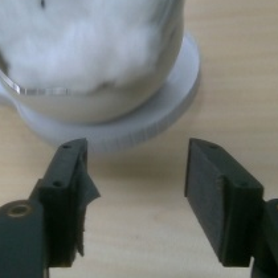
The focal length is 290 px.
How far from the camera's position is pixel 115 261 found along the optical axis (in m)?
0.17

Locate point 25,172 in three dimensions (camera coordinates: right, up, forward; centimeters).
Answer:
(-8.9, -2.6, 21.8)

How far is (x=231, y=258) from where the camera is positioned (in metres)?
0.08

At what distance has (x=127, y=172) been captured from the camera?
8.10 inches

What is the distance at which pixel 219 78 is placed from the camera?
250mm

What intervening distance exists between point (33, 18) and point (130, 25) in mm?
74

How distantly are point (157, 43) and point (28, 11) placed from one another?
0.290 feet

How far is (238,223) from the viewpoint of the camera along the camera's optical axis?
75mm

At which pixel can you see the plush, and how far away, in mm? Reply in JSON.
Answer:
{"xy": [82, 36], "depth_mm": 142}

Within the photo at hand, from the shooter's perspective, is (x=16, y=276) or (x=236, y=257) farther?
(x=236, y=257)

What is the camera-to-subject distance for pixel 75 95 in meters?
0.16

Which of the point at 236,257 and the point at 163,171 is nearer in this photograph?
the point at 236,257

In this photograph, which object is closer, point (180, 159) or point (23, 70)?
point (23, 70)

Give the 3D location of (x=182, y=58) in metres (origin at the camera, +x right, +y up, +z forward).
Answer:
(0.036, 0.068, 0.251)

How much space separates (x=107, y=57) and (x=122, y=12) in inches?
0.80

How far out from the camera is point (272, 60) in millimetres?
254

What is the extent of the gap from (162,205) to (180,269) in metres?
0.04

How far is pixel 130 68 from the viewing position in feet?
0.43
